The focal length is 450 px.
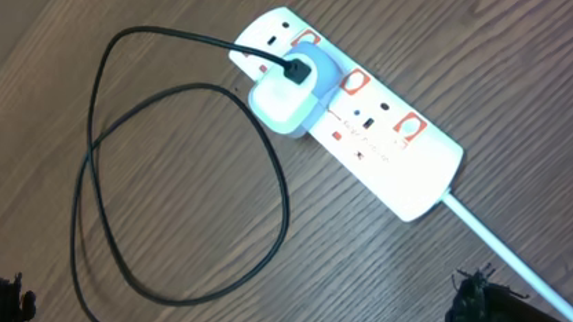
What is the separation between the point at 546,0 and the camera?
337 millimetres

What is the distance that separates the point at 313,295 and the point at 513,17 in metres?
0.259

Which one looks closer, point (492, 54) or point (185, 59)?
point (492, 54)

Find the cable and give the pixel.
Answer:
(101, 193)

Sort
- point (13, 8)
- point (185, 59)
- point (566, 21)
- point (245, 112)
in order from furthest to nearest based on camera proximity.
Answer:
point (13, 8), point (185, 59), point (245, 112), point (566, 21)

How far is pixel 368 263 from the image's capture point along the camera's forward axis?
1.166 ft

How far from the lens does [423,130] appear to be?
33.1cm

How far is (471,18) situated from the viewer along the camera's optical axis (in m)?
0.351

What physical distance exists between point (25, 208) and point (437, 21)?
1.500 feet

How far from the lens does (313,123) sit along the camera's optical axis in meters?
0.348

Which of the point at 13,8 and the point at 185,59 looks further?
the point at 13,8

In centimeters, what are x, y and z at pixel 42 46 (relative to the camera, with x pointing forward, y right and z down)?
(50.0, -29.3, -13.8)

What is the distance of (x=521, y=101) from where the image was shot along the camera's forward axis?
0.334 m

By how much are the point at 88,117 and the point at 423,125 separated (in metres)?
0.335

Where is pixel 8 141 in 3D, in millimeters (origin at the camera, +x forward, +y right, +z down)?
(498, -331, -23)

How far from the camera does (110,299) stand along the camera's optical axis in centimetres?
42.4

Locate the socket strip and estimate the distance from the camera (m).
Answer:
(394,145), 0.333 m

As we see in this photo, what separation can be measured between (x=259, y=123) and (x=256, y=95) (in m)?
0.062

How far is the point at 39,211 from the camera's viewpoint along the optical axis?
1.534ft
